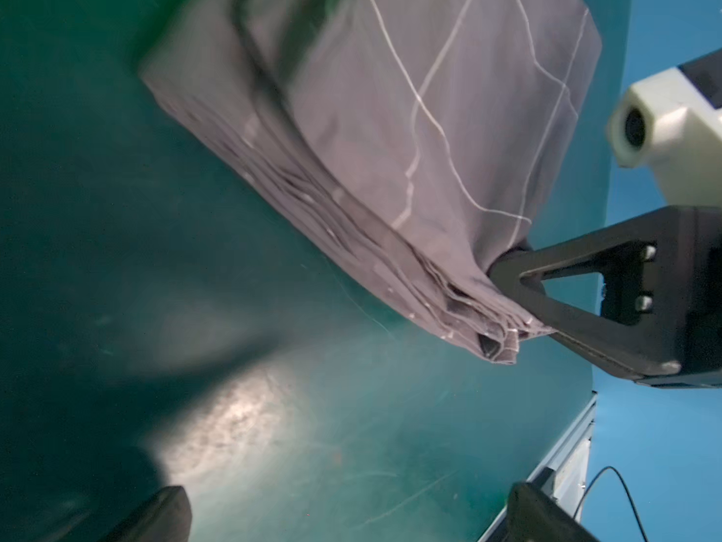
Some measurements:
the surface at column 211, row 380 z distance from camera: 10.2 centimetres
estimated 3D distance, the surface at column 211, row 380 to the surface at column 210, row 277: 3.1 centimetres
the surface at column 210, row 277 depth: 9.9 centimetres
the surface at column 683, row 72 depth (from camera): 15.3 centimetres
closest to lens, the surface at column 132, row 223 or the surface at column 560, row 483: The surface at column 132, row 223
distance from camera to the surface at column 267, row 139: 10.1 centimetres
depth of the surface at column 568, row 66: 21.1 centimetres
